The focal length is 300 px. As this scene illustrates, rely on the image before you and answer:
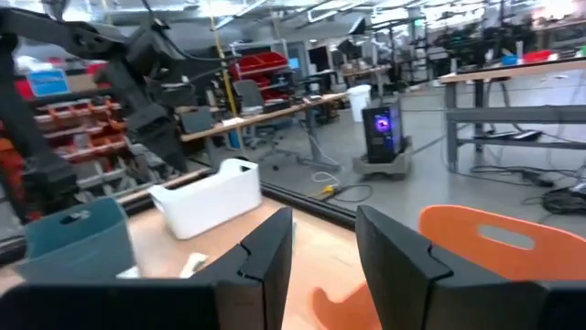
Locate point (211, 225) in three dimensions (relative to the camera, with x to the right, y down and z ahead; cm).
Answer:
(-15.5, 11.1, 55.5)

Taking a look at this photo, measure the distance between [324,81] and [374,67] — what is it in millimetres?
1033

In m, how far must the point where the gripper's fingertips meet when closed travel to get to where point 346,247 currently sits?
0.308

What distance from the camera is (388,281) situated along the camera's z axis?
0.252 ft

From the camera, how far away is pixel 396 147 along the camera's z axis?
118.34 inches

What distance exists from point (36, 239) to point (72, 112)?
9.309ft

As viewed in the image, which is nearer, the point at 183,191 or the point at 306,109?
the point at 183,191

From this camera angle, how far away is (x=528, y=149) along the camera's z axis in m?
2.892

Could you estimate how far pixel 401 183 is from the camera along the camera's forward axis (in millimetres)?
2876

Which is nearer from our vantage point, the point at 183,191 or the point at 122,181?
the point at 183,191

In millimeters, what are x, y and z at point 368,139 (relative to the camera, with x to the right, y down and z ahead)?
(764, -278, 3020)

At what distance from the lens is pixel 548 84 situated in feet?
13.401

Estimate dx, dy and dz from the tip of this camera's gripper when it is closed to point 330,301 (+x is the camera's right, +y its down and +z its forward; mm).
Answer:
(21, 96, 143)

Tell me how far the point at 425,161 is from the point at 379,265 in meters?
3.510

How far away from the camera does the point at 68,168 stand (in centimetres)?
61.5

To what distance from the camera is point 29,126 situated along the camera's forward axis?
569mm

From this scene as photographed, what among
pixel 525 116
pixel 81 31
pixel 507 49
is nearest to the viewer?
pixel 81 31

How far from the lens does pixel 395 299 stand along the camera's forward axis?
74mm

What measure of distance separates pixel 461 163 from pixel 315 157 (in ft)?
5.624

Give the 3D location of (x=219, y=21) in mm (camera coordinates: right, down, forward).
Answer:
(-1274, -2491, 5041)

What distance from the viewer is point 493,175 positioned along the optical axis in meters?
2.602

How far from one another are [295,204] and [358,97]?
13.984 ft

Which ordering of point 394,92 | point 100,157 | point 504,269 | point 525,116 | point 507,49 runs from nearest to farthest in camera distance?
point 504,269
point 525,116
point 507,49
point 100,157
point 394,92

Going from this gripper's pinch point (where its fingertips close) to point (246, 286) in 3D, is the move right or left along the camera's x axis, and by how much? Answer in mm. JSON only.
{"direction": "left", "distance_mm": 18}

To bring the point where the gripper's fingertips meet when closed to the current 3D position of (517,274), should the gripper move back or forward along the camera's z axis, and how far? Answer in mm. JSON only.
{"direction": "forward", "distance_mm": 160}

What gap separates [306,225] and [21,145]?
565 millimetres
